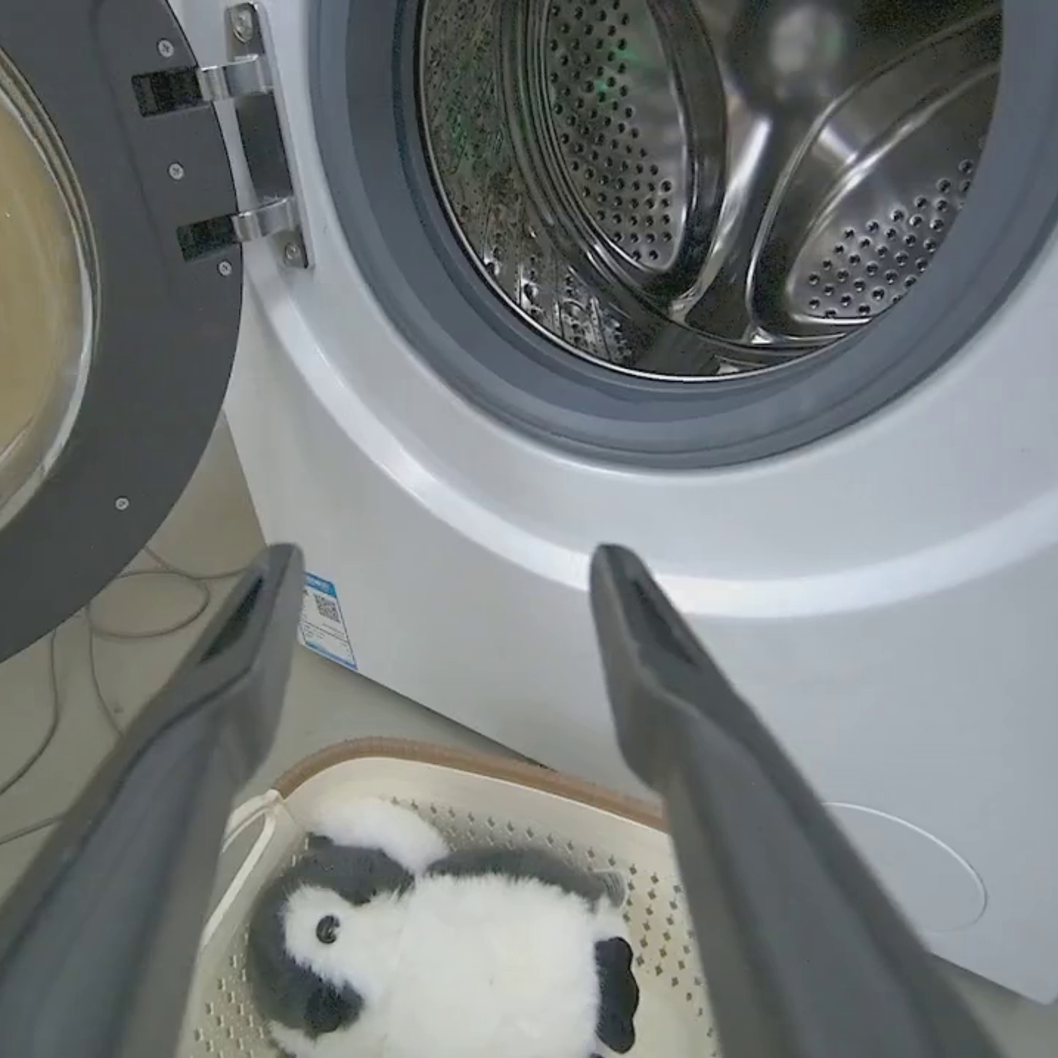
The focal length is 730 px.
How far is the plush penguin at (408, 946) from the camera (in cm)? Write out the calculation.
Physical size ≈ 20.9 cm
Edges: (248, 946), (630, 946)
Size in the image = 630 - 248 = 382 px
Distance = focal length · physical size / size in the image = 730 · 20.9 / 382 = 39.9 cm
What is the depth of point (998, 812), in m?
0.35
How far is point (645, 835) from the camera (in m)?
0.41
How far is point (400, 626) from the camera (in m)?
0.58
